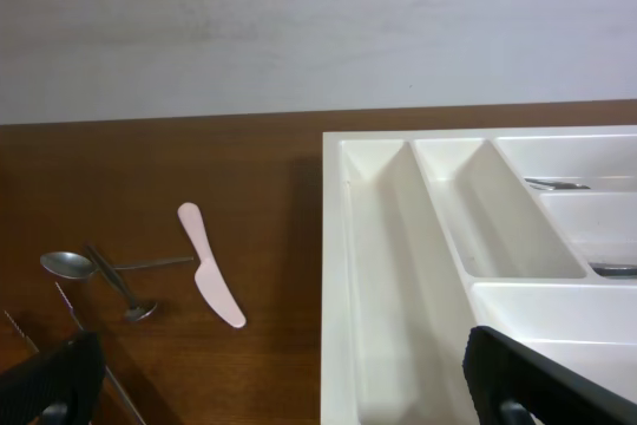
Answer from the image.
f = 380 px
- How far do I shift left or right to line up with the pale plastic knife?
A. 6.5 cm left
B. 6.5 cm right
- A
- How far is it from the fingertips to the utensil @ [139, 311]?
A. 24.1 cm
B. 16.0 cm
- A
- What's the fingertip-to-target distance if the target is the handle @ [189, 214]?
A. 32.5 cm
B. 58.5 cm
- A
- Measured only along the gripper's pointing direction, how far away from the fingertips is the pale plastic knife?
A. 13.6 cm
B. 27.2 cm
C. 38.4 cm
D. 19.2 cm
- D
